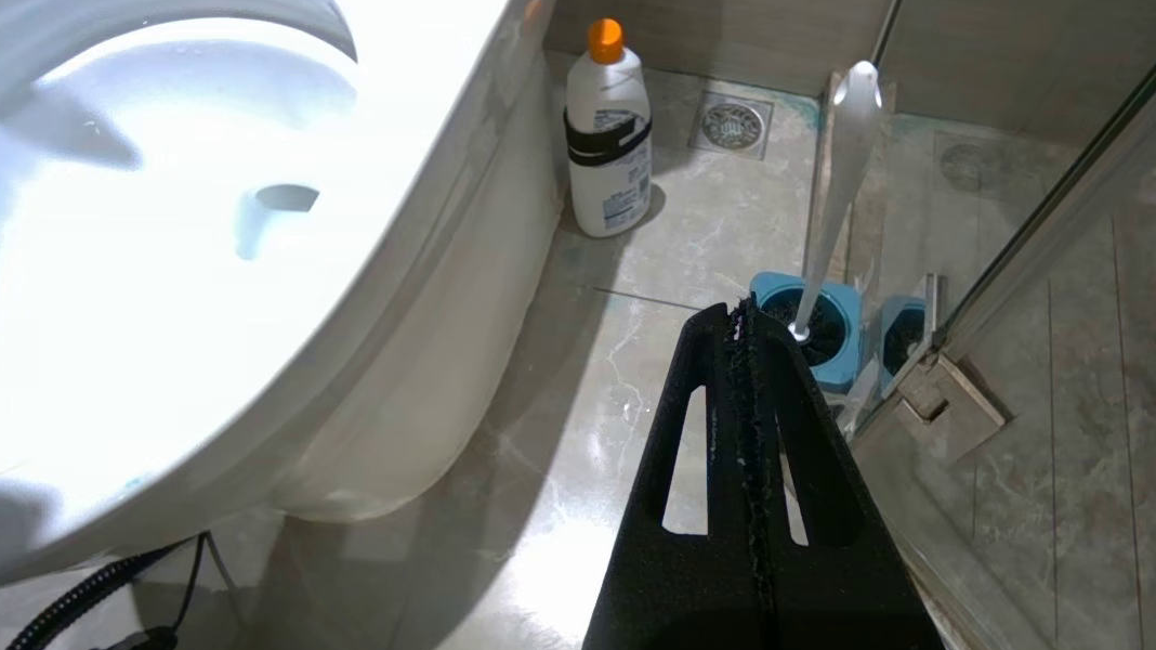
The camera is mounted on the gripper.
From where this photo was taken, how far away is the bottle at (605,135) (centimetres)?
Roughly 66.0 centimetres from the viewpoint.
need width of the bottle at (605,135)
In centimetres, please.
Something like 8.6 centimetres.
